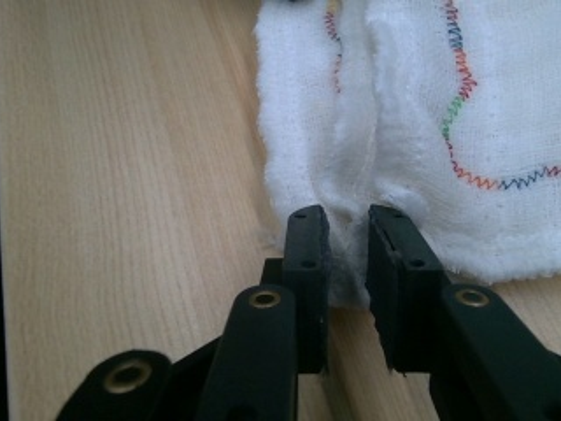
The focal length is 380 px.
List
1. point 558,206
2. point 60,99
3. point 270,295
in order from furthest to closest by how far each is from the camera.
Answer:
point 60,99
point 558,206
point 270,295

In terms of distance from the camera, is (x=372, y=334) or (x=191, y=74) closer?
(x=372, y=334)

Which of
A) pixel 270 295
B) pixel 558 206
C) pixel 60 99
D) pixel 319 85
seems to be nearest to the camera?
pixel 270 295

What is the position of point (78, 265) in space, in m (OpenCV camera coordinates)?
(-0.061, 0.017, 0.120)

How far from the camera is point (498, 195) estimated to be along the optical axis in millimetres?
97

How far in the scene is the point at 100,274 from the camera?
0.12m

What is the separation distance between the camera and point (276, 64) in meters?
0.12

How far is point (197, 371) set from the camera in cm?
6.2

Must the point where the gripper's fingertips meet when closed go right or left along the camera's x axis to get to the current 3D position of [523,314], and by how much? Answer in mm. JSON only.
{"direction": "right", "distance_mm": 49}

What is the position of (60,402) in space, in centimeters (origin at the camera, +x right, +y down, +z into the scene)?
(-5.7, 5.1, 10.5)

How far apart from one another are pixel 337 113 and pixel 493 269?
0.06 metres

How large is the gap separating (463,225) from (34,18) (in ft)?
0.61

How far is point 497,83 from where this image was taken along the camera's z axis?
4.31 inches

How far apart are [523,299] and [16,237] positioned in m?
0.15

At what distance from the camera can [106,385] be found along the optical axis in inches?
2.18

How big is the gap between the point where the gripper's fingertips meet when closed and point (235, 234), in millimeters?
34

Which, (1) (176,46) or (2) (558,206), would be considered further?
(1) (176,46)

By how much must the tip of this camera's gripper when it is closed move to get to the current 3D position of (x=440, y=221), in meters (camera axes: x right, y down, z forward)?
(0.022, -0.003, -0.016)

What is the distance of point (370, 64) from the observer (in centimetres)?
10.5

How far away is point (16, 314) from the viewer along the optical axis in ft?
0.38

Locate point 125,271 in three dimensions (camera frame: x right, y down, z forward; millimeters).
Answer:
(-46, 18, 119)

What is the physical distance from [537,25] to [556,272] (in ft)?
0.25

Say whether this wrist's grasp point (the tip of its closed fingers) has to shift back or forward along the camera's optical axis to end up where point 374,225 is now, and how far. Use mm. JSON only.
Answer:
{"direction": "back", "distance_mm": 25}

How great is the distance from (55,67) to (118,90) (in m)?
0.03

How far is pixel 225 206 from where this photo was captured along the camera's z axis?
125mm

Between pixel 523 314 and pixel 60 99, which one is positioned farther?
pixel 60 99
